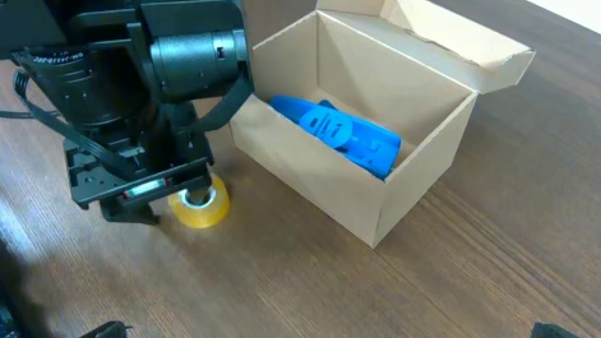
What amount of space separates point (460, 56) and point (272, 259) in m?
0.31

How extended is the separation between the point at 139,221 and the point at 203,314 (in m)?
0.10

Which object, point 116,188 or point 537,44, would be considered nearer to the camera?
point 116,188

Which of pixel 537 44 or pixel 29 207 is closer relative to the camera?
pixel 29 207

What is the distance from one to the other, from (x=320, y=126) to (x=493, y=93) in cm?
23.6

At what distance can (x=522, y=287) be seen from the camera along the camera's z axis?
1.121ft

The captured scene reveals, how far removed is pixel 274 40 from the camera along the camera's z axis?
41.5cm

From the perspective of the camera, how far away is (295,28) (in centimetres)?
42.9

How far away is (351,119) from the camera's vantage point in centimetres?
41.9

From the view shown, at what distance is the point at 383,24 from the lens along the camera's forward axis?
48.7cm

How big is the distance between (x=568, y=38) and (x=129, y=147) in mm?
584

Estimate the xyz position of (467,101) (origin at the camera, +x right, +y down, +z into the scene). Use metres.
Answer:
(0.142, -0.057, 0.343)

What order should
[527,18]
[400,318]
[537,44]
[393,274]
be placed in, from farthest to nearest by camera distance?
[527,18] > [537,44] > [393,274] > [400,318]

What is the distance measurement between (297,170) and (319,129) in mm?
53

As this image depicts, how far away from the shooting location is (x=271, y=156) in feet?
1.35

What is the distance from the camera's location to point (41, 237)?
404mm

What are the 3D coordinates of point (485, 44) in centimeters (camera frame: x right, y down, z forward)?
(20.9, -14.1, 45.7)

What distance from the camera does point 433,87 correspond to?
1.250 feet

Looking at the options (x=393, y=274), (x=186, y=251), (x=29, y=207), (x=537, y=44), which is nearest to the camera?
(x=393, y=274)

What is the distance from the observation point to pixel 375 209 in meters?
0.32

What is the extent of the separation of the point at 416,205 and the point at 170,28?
0.901 feet

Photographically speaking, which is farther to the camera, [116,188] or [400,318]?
[400,318]

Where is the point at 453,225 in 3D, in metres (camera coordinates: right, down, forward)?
(0.147, 0.054, 0.385)
